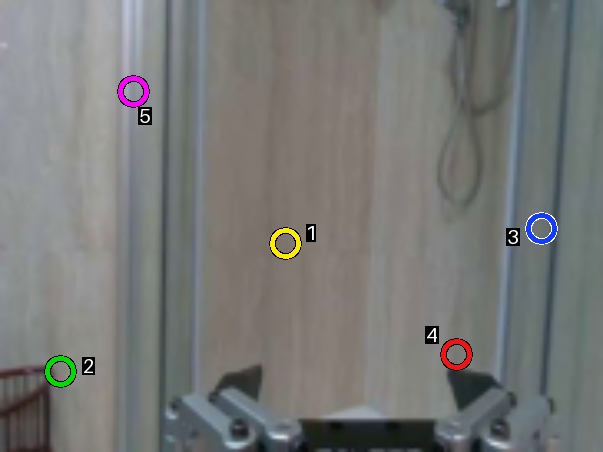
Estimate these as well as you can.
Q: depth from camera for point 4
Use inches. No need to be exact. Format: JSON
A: {"result_in": 43}
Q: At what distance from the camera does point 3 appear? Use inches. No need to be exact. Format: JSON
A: {"result_in": 36}
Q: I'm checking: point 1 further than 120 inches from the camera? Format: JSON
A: {"result": false}
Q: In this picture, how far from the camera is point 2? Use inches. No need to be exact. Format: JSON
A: {"result_in": 38}
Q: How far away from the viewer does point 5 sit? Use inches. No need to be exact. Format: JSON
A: {"result_in": 39}
